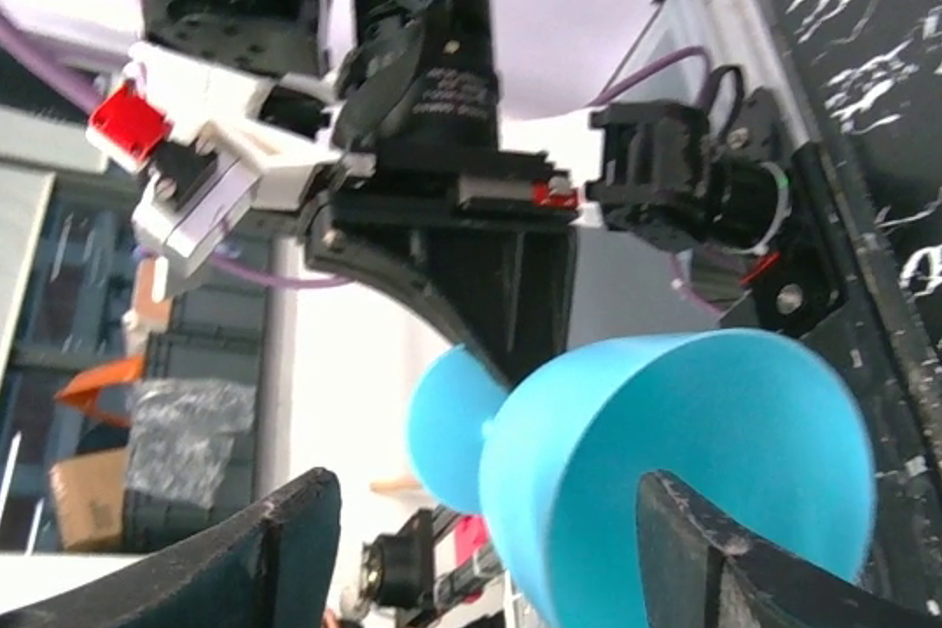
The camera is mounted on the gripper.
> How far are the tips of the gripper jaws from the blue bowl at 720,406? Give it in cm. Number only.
7.6
